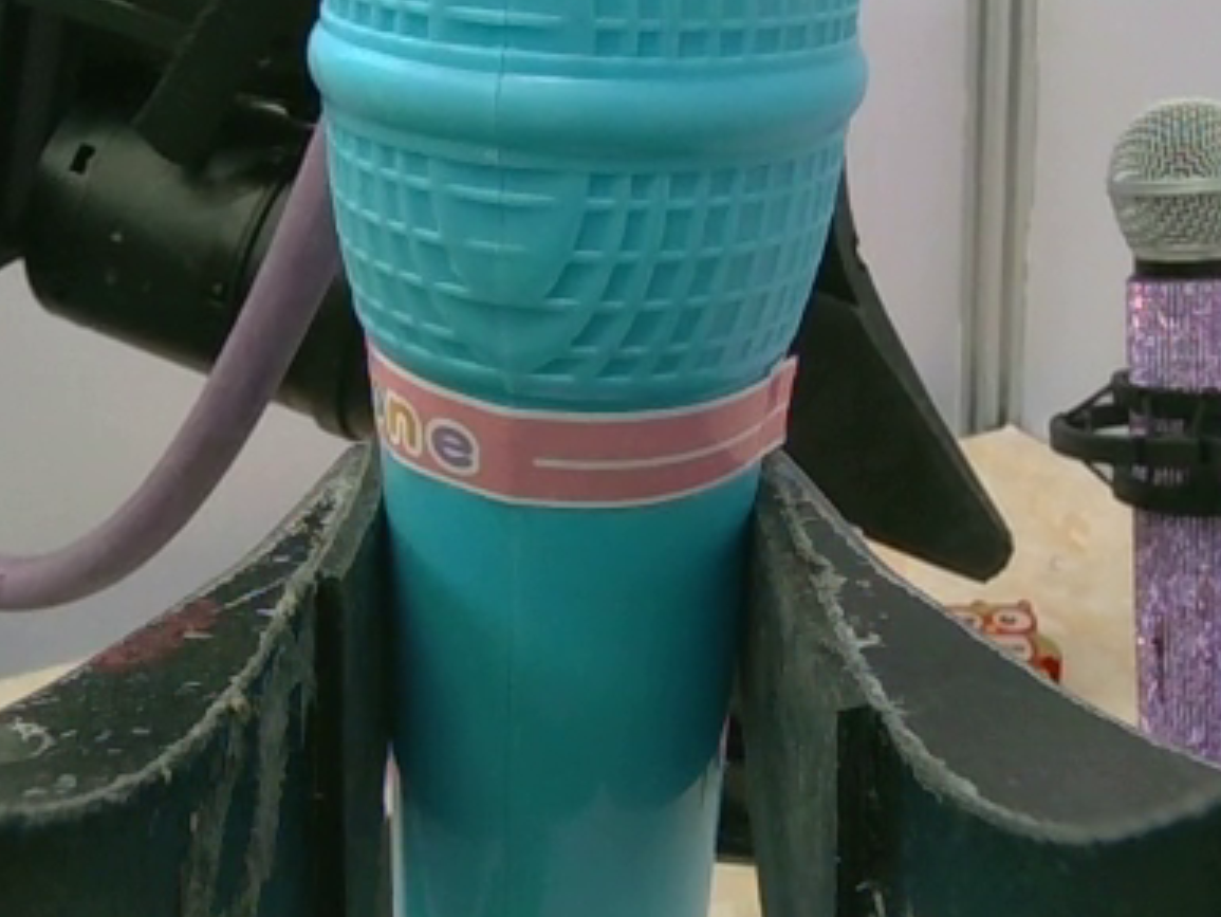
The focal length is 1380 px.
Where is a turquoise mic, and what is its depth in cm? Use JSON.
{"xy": [581, 55], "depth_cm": 9.6}
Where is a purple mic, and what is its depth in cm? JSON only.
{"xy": [1190, 176], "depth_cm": 44.0}
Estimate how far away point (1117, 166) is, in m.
0.454
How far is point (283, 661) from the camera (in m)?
0.090
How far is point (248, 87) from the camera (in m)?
0.246
